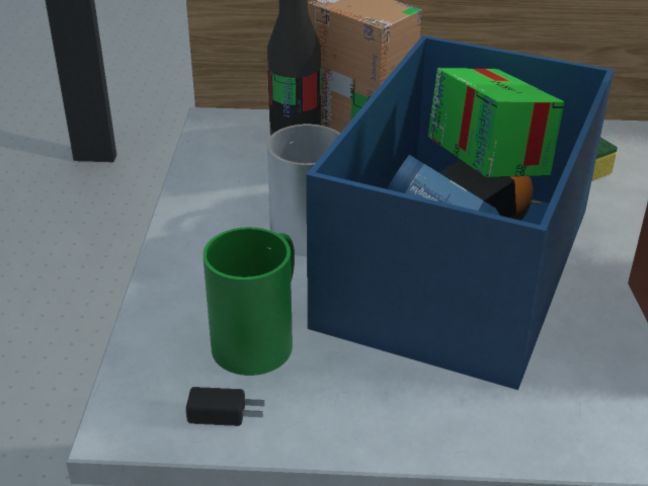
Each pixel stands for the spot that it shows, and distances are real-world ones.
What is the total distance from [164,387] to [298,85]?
392 mm

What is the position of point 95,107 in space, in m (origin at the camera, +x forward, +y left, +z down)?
(2.429, 0.575, -0.341)

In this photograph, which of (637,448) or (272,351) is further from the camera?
(272,351)

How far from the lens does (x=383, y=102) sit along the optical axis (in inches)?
36.50

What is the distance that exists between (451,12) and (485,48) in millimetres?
261

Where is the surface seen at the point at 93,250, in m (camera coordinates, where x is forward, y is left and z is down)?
(2.217, 0.530, 0.017)

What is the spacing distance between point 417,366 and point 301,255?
0.194 metres

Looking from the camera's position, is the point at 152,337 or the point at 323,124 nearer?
the point at 152,337

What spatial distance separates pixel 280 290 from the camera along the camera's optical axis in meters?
0.808

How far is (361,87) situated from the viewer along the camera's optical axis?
1.078 meters

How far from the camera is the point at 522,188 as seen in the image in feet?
3.221

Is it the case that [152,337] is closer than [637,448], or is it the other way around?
[637,448]

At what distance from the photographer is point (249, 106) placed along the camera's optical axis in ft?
4.375

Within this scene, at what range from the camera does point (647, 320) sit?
0.905m

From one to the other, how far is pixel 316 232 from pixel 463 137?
0.190m

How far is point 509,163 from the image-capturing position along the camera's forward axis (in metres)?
0.883

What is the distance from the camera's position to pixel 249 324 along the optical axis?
81.2 centimetres
